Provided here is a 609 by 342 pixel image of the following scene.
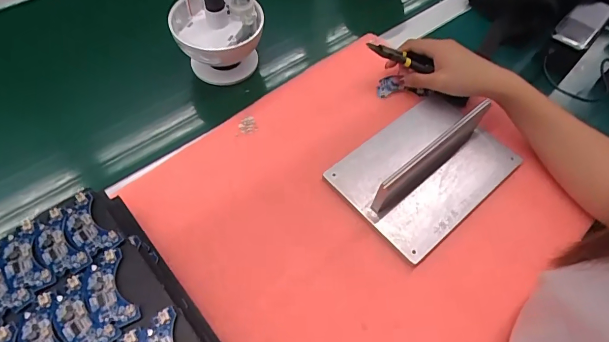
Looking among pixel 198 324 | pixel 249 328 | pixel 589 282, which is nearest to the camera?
pixel 589 282

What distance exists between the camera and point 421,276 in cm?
39.7

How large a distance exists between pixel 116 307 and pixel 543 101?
51.2cm

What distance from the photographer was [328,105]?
536mm

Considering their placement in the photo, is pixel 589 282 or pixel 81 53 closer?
pixel 589 282

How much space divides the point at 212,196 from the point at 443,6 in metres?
0.504

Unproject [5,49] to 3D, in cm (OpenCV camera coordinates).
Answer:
(-79.3, -32.2, 103.7)

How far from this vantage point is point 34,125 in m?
1.255

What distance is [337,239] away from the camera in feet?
1.381

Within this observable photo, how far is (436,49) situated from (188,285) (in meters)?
0.401

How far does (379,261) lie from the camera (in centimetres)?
40.0

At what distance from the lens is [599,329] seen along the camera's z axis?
0.232 meters

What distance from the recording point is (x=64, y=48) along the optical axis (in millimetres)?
1007

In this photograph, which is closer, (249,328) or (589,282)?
(589,282)

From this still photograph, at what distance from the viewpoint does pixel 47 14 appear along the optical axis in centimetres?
93.4

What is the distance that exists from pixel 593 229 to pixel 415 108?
9.51 inches

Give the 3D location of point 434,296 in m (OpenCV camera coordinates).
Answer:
(0.130, 0.125, 0.390)

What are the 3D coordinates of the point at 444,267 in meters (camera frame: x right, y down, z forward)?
(0.144, 0.099, 0.401)

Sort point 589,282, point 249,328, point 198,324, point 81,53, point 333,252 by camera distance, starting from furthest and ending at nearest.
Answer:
point 81,53, point 333,252, point 249,328, point 198,324, point 589,282

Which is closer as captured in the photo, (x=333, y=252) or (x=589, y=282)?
(x=589, y=282)

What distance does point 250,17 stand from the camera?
1.698 ft

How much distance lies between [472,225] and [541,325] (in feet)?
0.512

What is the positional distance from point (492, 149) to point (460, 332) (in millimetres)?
220
